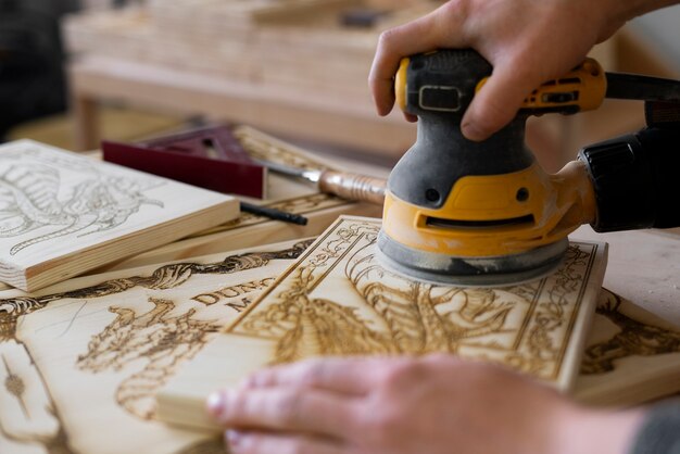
<question>what depth is the pale pine board located at (381, 298) at
a) 151.4 centimetres
b) 97.0 centimetres</question>
<answer>b</answer>
<question>Tell me the distance between the camera and the red plastic speed square located at (194, 161).
a) 119.6 centimetres
b) 230.1 centimetres</question>
<answer>a</answer>
<question>quick check: the chisel with wooden handle located at (337, 181) or point (672, 305) closer to cam?
a) point (672, 305)
b) the chisel with wooden handle located at (337, 181)</question>
<answer>a</answer>
<question>So how far away from us is point (39, 263) in this picture?
a) 102.9 centimetres
b) 173.1 centimetres</question>
<answer>a</answer>
<question>Tell me how far into the scene point (569, 360) sits, measured from the camera.
a) 89.5 centimetres
b) 59.0 centimetres</question>
<answer>a</answer>
<question>Looking at this photo, what's the depth of point (665, 377)?
a) 200.7 centimetres
b) 92.6 centimetres</question>
<answer>b</answer>
